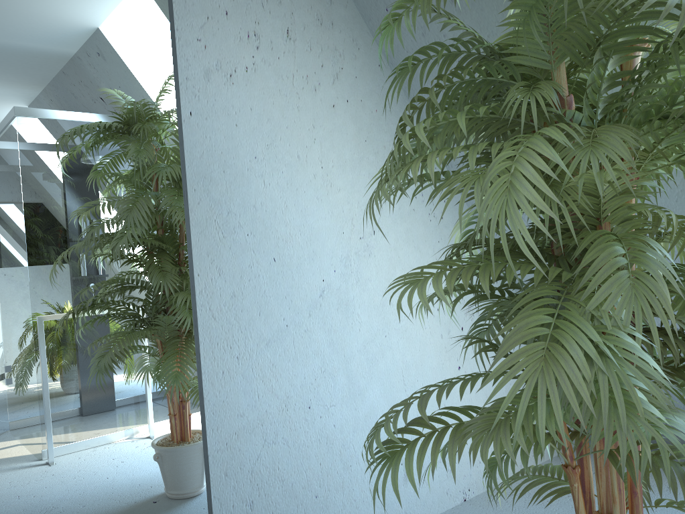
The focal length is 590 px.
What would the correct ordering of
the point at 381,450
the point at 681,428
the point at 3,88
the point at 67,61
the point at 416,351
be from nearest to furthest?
the point at 681,428
the point at 381,450
the point at 3,88
the point at 67,61
the point at 416,351

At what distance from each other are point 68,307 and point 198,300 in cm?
37

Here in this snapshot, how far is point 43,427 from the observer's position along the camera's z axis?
1525mm

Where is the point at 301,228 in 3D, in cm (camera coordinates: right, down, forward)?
(-14, -10, 205)

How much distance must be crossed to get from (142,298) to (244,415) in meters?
0.49

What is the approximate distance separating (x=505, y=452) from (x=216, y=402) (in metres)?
0.92

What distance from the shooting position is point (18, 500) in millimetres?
1482

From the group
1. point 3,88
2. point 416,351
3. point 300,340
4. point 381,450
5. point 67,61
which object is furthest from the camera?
point 416,351

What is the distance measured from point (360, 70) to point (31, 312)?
4.66 ft

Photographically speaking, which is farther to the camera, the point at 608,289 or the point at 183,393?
the point at 183,393

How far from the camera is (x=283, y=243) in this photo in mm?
1998

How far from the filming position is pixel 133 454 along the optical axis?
1.67 metres

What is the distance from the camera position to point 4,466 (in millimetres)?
1467

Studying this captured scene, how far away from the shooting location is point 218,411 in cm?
182

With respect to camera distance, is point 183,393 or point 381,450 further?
point 183,393

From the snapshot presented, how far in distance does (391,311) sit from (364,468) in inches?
23.0

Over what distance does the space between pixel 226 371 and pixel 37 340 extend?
0.54 metres

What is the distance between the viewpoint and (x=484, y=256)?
109 centimetres

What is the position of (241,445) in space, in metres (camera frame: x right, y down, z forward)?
(-0.32, 0.59, 1.86)

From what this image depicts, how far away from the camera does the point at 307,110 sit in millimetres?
2086

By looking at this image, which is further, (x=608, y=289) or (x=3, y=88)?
(x=3, y=88)

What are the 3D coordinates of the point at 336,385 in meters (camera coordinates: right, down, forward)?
(-0.02, 0.46, 2.11)

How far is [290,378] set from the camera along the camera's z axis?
199 cm
